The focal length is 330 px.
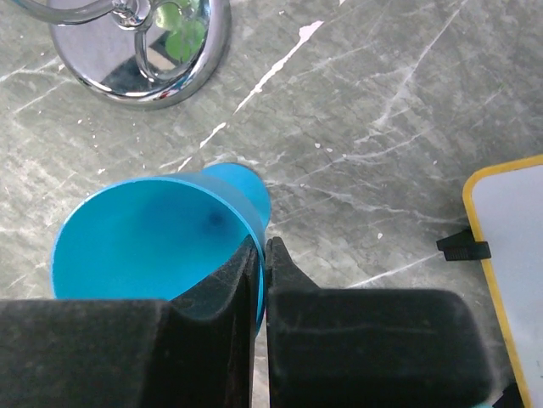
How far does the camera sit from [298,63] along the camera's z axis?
272 mm

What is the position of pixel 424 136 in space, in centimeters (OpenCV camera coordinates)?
(12.0, -5.3, 27.1)

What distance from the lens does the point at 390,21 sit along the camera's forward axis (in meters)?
0.263

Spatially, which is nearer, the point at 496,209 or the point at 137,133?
the point at 496,209

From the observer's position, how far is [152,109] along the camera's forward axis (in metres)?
0.284

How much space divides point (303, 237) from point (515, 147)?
187 mm

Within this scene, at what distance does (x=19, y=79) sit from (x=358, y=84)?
0.296 meters

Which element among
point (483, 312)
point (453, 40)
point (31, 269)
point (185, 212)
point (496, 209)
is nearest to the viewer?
point (185, 212)

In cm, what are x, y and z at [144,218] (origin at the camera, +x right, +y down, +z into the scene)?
(-6.9, 0.9, 17.3)

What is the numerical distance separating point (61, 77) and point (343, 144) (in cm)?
25.2

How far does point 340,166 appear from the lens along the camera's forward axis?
0.917 ft

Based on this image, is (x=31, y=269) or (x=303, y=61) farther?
(x=31, y=269)

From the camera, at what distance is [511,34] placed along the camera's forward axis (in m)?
0.257

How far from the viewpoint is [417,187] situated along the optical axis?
277mm

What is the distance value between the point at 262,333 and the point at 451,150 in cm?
24.5

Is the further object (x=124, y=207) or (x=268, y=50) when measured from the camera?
(x=268, y=50)

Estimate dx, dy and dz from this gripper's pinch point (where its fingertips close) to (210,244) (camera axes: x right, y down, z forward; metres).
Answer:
(-0.038, 0.009, 0.053)

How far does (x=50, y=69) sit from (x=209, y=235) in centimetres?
22.5

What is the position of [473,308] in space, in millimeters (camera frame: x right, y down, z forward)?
(169, 92, 286)

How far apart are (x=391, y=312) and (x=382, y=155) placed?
0.847ft

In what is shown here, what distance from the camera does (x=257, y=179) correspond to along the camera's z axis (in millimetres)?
283

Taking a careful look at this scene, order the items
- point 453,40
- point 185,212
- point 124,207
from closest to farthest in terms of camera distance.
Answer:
point 124,207 → point 185,212 → point 453,40

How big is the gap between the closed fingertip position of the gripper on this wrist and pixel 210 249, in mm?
64

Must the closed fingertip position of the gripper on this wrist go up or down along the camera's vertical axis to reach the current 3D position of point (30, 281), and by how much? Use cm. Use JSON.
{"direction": "down", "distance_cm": 6.0}

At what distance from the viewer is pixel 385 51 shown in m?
0.266

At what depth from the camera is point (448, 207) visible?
277mm

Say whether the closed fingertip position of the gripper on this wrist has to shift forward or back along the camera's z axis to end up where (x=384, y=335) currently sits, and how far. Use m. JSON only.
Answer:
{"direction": "back", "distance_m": 0.117}
